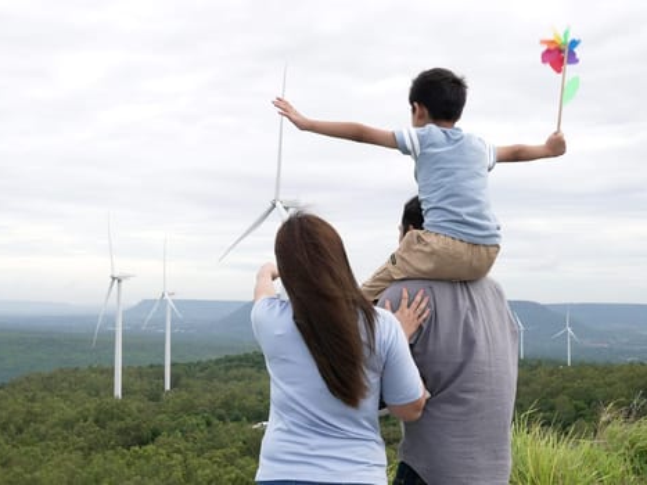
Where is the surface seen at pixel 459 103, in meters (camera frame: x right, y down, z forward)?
(0.52, -0.53, 3.45)

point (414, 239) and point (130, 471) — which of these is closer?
point (414, 239)

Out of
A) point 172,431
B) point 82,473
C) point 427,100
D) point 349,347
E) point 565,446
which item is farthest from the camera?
point 172,431

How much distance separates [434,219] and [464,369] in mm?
557

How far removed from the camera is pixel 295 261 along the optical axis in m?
2.86

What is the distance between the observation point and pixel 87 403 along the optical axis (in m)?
26.7

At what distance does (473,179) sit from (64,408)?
969 inches

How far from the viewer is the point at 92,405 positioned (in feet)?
83.9

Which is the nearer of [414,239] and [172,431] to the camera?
[414,239]

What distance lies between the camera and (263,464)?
9.87 ft

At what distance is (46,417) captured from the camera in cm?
2445

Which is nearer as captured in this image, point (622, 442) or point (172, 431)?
point (622, 442)

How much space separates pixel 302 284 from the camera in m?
2.86

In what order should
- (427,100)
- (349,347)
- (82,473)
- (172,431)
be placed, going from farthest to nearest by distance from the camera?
(172,431) > (82,473) > (427,100) > (349,347)

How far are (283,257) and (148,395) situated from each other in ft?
136

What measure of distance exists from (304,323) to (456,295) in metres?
0.69

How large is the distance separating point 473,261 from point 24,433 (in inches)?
822

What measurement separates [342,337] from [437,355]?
0.54 metres

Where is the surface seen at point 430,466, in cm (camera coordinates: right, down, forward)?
(39, 81, 327)

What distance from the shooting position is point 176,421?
78.7 feet

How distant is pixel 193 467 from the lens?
43.5 feet

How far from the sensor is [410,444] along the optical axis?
11.0 ft

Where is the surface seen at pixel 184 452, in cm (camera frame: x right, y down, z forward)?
(-259, 392, 1670)
